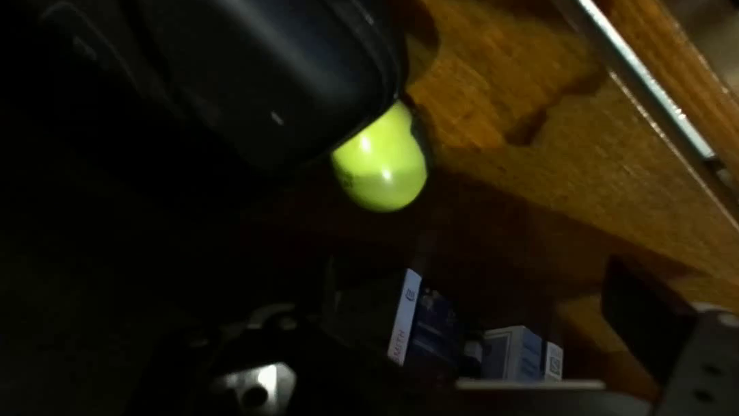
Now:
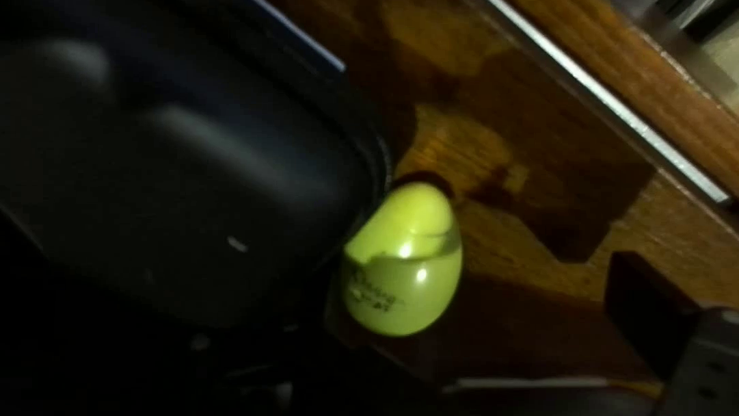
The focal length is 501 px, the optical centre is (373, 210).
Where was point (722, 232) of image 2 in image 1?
[684, 171]
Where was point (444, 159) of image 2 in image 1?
[460, 72]
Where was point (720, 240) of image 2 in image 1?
[681, 177]
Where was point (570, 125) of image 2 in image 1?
[568, 56]
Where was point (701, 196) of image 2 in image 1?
[672, 137]
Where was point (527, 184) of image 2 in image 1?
[526, 104]
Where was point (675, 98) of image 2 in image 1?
[665, 46]
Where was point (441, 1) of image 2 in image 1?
out of view
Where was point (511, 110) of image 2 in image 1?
[520, 36]
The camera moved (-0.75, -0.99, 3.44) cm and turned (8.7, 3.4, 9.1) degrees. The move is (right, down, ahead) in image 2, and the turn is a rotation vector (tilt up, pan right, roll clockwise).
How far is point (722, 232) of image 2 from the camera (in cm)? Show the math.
Same point in image 1: (684, 171)
Lens distortion: small
With the camera's turn undone = (684, 171) rotated by (-8.7, -3.4, -9.1) degrees = (639, 202)
Shift in x = 639 - 722 = -83 px
Pixels from centre = 639 - 373 = 266 px
Depth = (focal length · move right - pixels from centre · move ahead) / shift = (501 · (-0.75) - 266 · 3.44) / (-83) = (-375.75 - 915.04) / (-83) = -1290.79 / (-83) = 15.6 cm
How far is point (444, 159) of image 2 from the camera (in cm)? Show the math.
Same point in image 1: (460, 72)
Lens distortion: small
With the camera's turn undone = (460, 72) rotated by (-8.7, -3.4, -9.1) degrees = (411, 142)
Shift in x = 411 - 444 = -33 px
Pixels from centre = 411 - 373 = 38 px
Depth = (focal length · move right - pixels from centre · move ahead) / shift = (501 · (-0.75) - 38 · 3.44) / (-33) = (-375.75 - 130.72) / (-33) = -506.47 / (-33) = 15.3 cm
